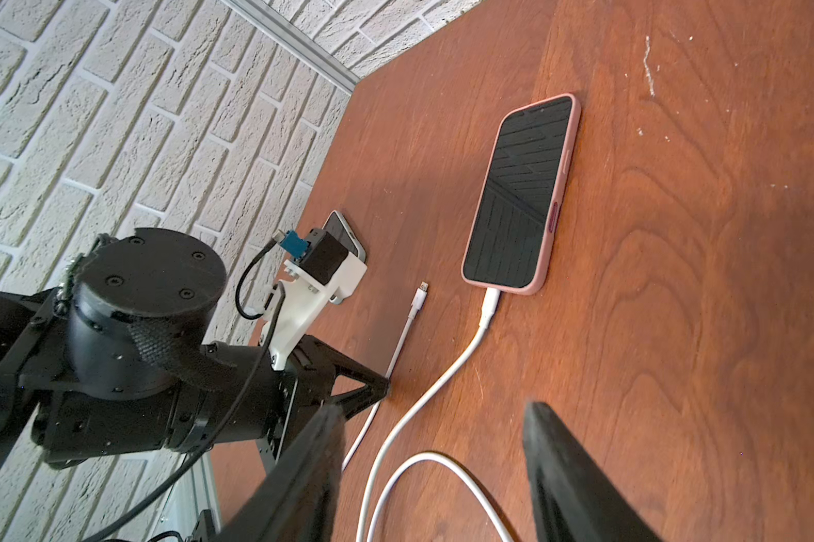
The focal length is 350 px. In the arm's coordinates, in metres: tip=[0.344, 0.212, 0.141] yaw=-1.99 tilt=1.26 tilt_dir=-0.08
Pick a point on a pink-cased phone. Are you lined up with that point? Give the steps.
Pink-cased phone: pixel (534, 285)
Going straight down, the gripper lands at: (628, 462)
Offset right in the picture ≈ -0.027 m
Offset up in the picture ≈ 0.095 m
Picture right, in the arm's axes = (cos(yaw), sin(yaw)) = (cos(-1.99), sin(-1.99)) = (-0.407, -0.913)
Picture up, in the arm's axes = (-sin(yaw), cos(yaw)) = (0.913, -0.407)
Move = offset right × picture right + offset up × picture up = -0.027 × (-0.407, -0.913) + 0.095 × (0.913, -0.407) = (0.098, -0.014) m
Target = tip + move = (0.344, 0.212) + (0.098, -0.014) = (0.442, 0.198) m
Length of the move = √(0.098² + (-0.014)²) = 0.099 m
Lined up (within 0.02 m)? 0.099 ≥ 0.02, so no
